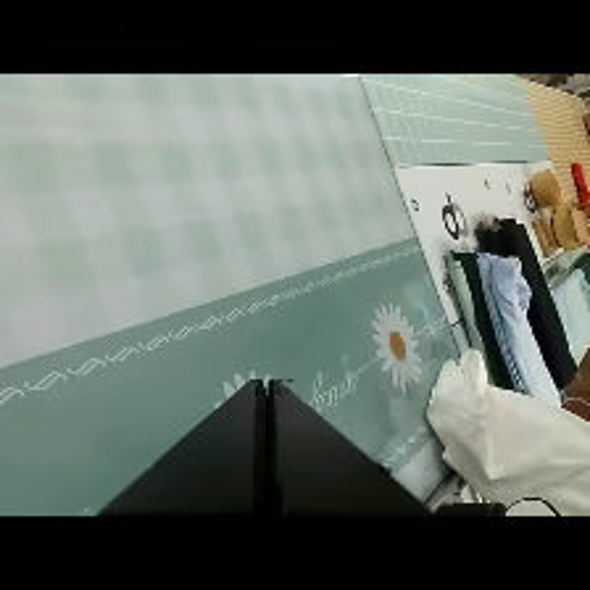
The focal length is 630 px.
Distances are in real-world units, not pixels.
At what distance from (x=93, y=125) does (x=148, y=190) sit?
0.231 ft

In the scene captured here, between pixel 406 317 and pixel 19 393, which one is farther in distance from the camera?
pixel 406 317

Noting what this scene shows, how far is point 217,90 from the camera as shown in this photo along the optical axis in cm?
67.5

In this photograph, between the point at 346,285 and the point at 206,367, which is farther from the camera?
the point at 346,285

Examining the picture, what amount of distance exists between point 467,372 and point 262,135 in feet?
1.444

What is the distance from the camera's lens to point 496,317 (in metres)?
1.028

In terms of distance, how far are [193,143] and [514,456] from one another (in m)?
0.536

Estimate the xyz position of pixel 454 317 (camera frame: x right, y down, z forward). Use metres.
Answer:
(0.281, 0.019, 0.992)

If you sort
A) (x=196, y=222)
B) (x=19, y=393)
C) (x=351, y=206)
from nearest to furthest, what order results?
1. (x=19, y=393)
2. (x=196, y=222)
3. (x=351, y=206)

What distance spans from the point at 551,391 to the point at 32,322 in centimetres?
89.6

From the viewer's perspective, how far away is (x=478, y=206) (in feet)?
4.151

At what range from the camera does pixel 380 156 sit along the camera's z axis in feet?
3.117

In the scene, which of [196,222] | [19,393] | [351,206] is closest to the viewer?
[19,393]

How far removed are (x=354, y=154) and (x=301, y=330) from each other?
33.0 centimetres

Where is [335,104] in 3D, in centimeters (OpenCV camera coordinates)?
(8.5, -28.1, 88.4)

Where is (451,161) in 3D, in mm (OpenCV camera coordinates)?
(338, -275, 1212)

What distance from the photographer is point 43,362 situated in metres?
0.433

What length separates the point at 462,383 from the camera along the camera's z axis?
867mm

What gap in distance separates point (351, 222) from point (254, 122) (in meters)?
0.193

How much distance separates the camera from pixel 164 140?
1.933 feet

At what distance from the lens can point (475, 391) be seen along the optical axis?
0.840 m

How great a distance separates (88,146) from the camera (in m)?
0.516
